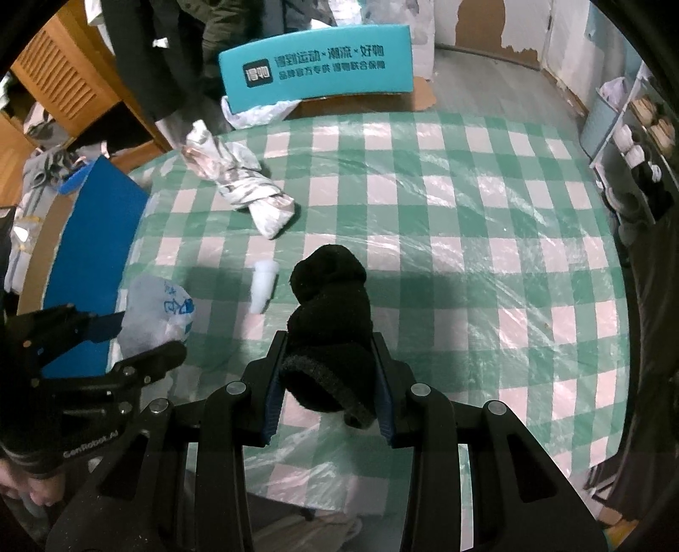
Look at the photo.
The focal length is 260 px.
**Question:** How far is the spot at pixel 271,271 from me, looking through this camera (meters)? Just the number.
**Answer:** 0.236

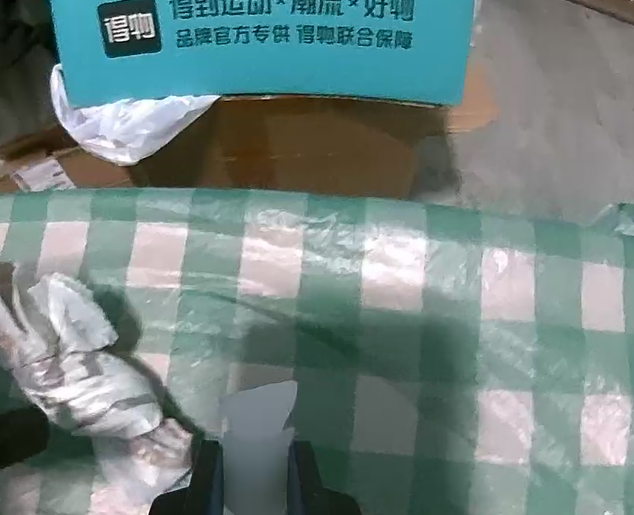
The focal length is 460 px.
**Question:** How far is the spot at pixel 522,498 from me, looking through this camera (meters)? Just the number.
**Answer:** 0.182

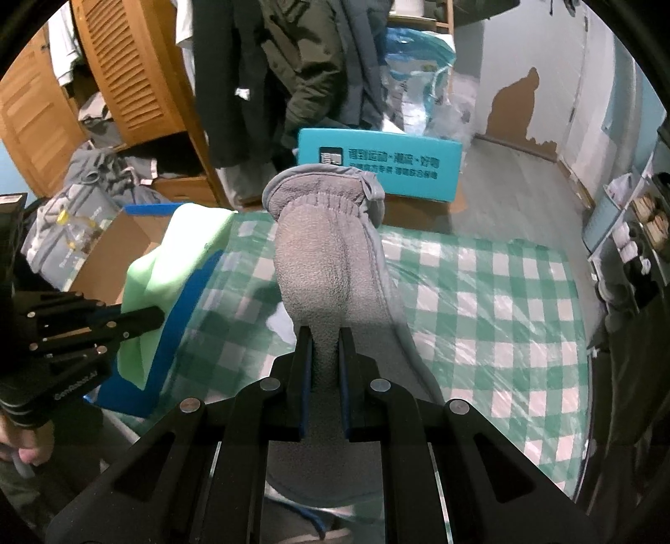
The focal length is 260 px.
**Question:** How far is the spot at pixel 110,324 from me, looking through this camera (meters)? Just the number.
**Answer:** 0.122

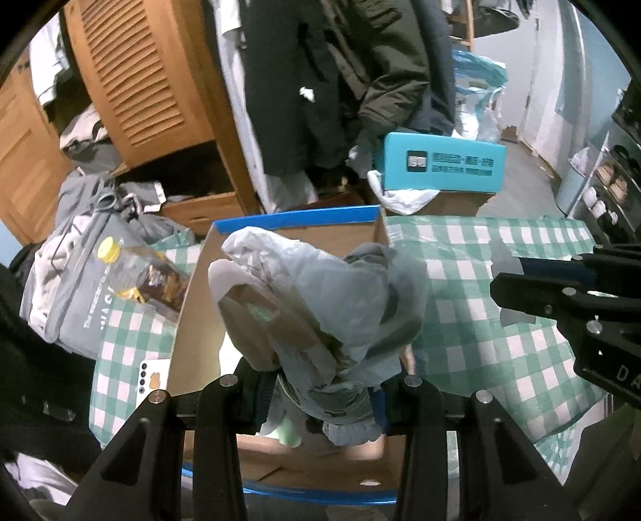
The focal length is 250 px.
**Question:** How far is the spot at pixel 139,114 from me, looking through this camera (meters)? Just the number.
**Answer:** 0.464

